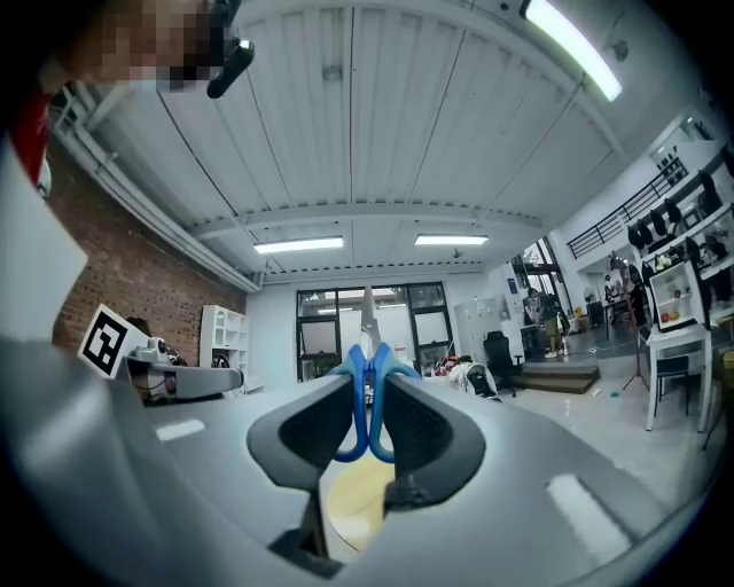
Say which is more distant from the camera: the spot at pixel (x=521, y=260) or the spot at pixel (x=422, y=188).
the spot at pixel (x=521, y=260)

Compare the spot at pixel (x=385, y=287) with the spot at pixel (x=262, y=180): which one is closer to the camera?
the spot at pixel (x=262, y=180)

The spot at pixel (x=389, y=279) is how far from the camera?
389 cm

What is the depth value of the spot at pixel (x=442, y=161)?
141 cm

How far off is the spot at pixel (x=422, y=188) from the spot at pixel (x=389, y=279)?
233 cm

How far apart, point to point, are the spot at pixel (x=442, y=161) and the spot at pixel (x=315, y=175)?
128 cm

